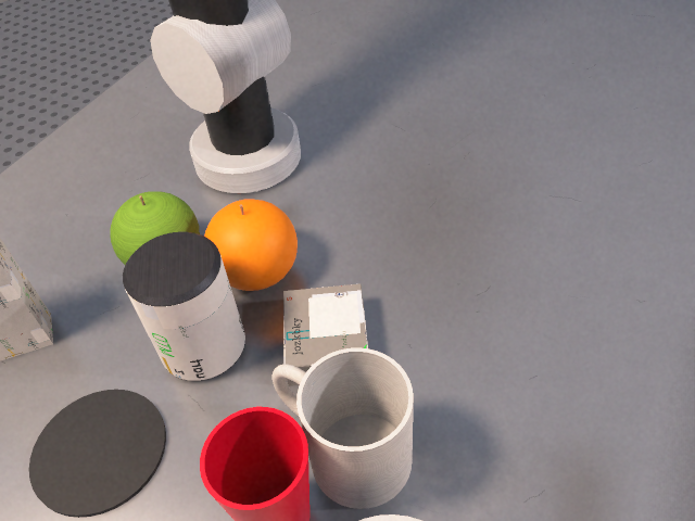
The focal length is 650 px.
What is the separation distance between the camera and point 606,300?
1.881 feet

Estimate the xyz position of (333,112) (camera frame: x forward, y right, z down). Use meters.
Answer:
(0.787, -0.016, -0.180)

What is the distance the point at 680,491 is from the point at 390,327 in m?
0.249

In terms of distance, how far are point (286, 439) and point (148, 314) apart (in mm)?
142

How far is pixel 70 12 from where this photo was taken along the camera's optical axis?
2.529 metres

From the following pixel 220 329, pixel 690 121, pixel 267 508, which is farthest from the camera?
pixel 690 121

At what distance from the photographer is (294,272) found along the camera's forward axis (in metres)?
0.619

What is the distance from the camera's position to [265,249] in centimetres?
55.5

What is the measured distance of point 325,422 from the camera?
49.4 cm

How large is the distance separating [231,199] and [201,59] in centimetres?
16.2

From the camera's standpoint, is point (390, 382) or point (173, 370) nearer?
point (390, 382)

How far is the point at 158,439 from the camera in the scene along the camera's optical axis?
50.7cm

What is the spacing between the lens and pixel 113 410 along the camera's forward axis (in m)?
0.527

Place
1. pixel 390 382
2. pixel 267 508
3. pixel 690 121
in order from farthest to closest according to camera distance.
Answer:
1. pixel 690 121
2. pixel 390 382
3. pixel 267 508

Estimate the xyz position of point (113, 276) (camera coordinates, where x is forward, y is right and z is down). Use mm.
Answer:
(631, -227, 15)

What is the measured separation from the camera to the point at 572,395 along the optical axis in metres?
0.513

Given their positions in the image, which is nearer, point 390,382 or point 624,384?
point 390,382

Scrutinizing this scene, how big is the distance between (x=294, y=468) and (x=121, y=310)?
0.253 meters

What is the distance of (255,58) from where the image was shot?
60.9cm

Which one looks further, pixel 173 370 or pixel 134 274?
pixel 173 370

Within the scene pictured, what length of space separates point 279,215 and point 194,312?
135 mm

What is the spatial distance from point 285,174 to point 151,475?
341mm

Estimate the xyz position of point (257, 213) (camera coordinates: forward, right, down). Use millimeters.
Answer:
(566, -78, -41)
